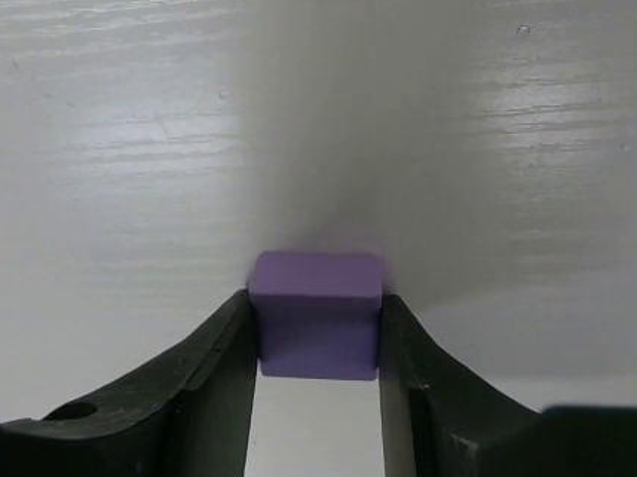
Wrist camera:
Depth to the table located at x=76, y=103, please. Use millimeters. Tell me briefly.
Roughly 120 mm.
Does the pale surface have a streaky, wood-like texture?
Yes, it has streaky lines that look like wood grain.
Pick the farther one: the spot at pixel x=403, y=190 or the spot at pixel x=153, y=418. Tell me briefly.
It's the spot at pixel x=403, y=190.
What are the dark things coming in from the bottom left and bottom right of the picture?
They are the black fingers of a gripper.
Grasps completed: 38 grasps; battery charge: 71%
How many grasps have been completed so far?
38 grasps
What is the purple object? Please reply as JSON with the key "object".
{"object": "cube"}
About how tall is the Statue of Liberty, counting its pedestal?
The Statue of Liberty is about 93 metres tall from the ground to the tip of the torch.
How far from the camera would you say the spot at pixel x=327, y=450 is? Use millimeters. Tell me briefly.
Depth: 188 mm.
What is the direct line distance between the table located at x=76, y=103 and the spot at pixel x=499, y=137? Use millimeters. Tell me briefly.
I'd say 87 mm.
